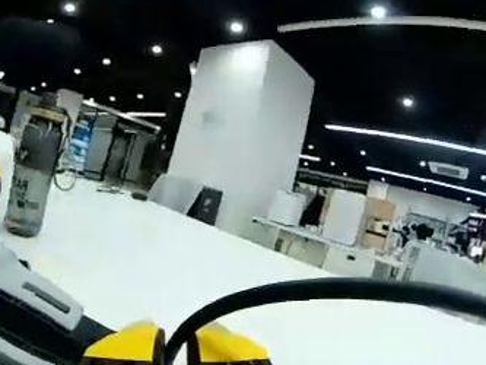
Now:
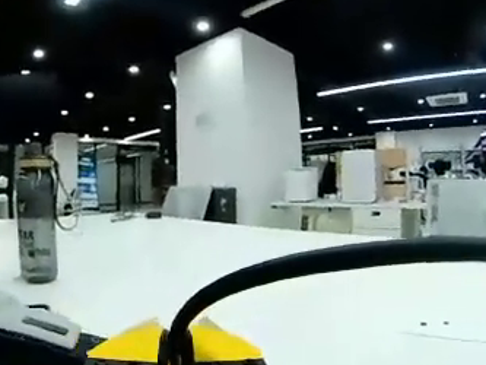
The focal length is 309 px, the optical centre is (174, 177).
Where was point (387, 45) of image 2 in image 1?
[407, 101]
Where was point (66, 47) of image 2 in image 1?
[97, 9]
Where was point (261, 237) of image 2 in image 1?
[241, 248]
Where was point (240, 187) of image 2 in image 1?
[227, 193]
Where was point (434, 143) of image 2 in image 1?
[422, 207]
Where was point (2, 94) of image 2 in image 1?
[23, 36]
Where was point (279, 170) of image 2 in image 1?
[269, 187]
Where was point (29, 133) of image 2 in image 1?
[38, 82]
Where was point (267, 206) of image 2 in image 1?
[249, 219]
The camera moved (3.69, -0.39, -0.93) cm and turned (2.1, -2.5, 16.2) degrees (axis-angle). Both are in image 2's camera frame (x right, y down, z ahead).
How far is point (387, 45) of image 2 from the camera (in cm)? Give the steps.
In image 1: (407, 101)
Lens distortion: too large to triangulate
Depth ≈ 327.9 cm
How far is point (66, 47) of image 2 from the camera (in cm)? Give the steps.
In image 1: (97, 9)
Lens distortion: too large to triangulate
Depth ≈ 366.4 cm
